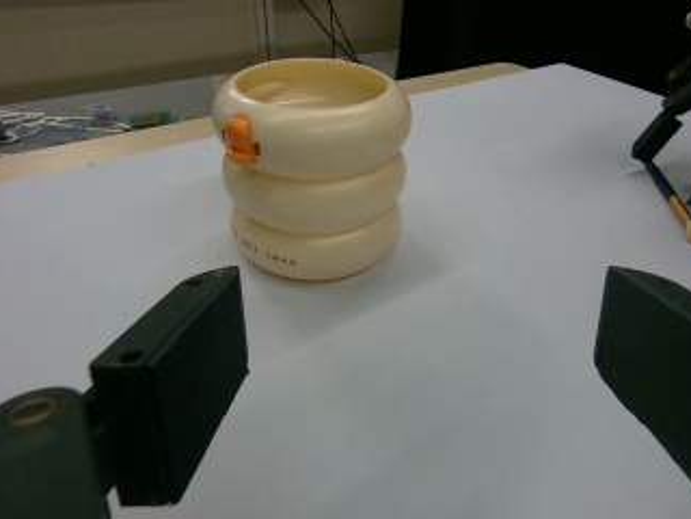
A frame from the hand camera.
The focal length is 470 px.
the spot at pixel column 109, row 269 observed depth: 281 millimetres
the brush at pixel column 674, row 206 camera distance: 332 millimetres
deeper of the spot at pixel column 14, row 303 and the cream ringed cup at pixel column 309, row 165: the spot at pixel column 14, row 303
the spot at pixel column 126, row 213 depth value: 328 millimetres
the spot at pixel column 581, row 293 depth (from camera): 266 millimetres
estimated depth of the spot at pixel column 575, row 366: 224 millimetres
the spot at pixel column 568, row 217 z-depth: 330 millimetres
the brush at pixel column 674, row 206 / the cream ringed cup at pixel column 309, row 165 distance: 287 millimetres
